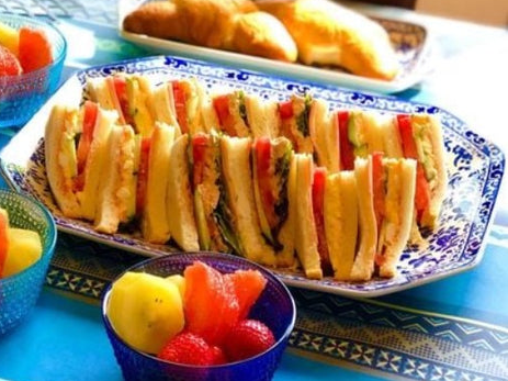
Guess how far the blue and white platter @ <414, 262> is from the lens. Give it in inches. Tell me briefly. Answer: 43.4 inches.
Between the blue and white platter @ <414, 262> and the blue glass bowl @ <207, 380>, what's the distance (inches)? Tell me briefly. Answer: 7.8 inches or so.
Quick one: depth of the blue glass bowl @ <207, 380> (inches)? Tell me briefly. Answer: It's 37.7 inches away.
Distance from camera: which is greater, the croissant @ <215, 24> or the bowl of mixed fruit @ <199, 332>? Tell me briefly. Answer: My answer is the croissant.
